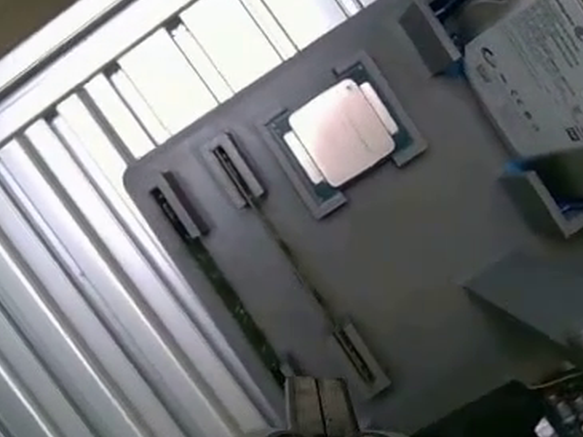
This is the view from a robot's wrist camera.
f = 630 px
Give me the depth of pixel (326,51). I need it in mm. Use a full sentence.
=> Pixel (326,51) is at a depth of 316 mm.
Give me the depth of pixel (582,337). I need it in mm. Use a full sentence.
=> Pixel (582,337) is at a depth of 188 mm.
Give me the depth of the grey holder tray at (444,212). I need it in mm. Use a full sentence.
=> The grey holder tray at (444,212) is at a depth of 320 mm.
Give me the depth of pixel (120,80). I need it in mm. Use a full sentence.
=> Pixel (120,80) is at a depth of 325 mm.
